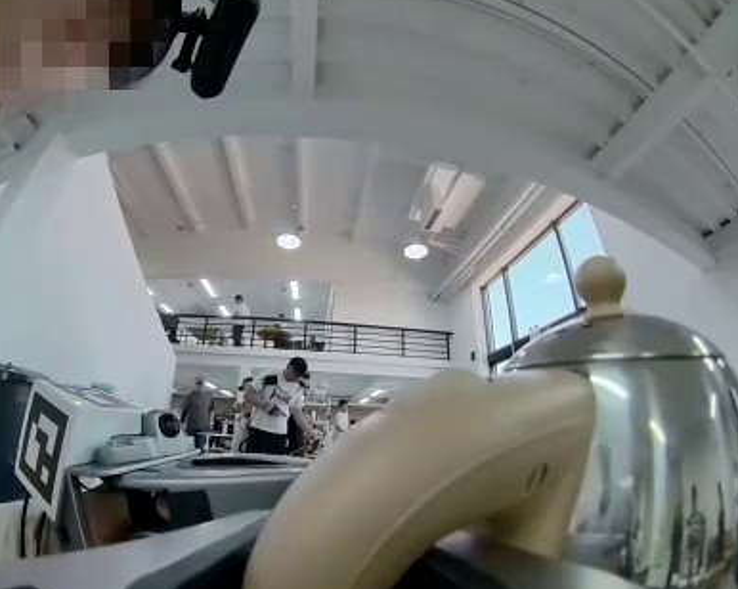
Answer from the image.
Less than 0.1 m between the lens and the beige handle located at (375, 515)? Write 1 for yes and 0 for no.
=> 1
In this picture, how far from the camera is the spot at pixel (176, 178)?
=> 5.18 m
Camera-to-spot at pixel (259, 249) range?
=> 6.67 m
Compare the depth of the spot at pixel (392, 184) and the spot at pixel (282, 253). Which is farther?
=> the spot at pixel (282, 253)
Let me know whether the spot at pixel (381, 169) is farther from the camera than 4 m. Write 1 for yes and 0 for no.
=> 1
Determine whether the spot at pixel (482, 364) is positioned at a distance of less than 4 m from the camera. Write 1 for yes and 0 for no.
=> 0
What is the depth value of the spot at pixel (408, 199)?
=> 6.14 m
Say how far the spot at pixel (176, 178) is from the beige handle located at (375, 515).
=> 6.87 m
